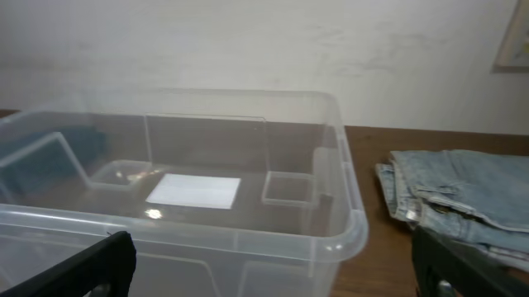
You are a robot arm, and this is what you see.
Input: Along the gripper's pointing direction, would the container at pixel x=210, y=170 lie beyond a 6.8 inches advance?
Output: Yes
Input: With respect to the gripper, is the container located on the left or on the right?
Output: Left
